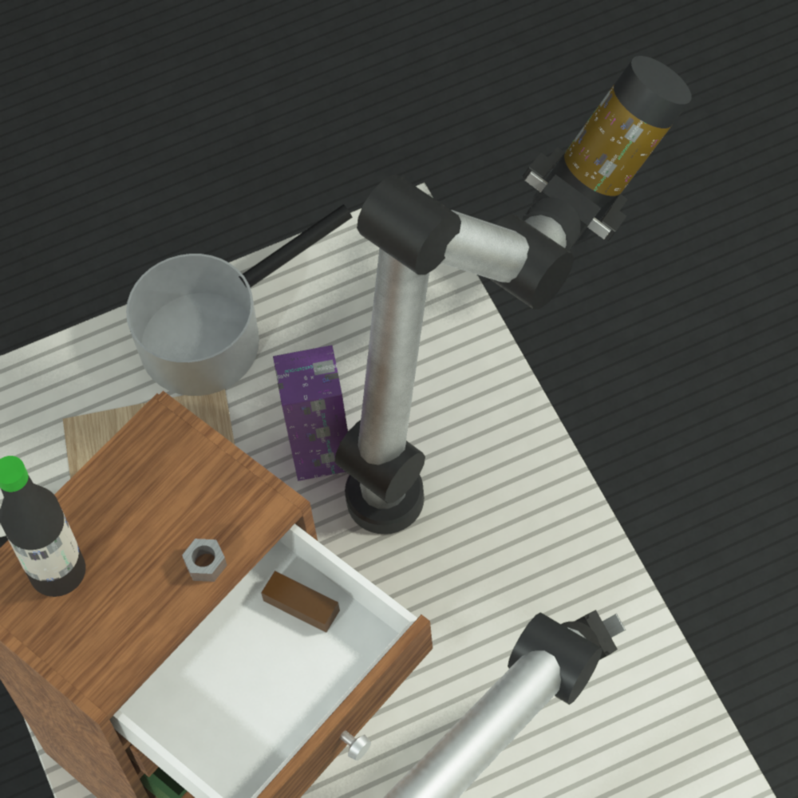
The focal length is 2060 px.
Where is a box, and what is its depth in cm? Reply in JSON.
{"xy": [312, 409], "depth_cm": 255.7}
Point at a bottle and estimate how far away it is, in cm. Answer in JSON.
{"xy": [38, 531], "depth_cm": 200.6}
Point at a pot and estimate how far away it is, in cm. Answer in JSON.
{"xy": [206, 314], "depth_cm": 284.2}
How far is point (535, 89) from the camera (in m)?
4.065
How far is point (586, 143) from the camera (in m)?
2.565
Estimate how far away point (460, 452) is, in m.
2.724
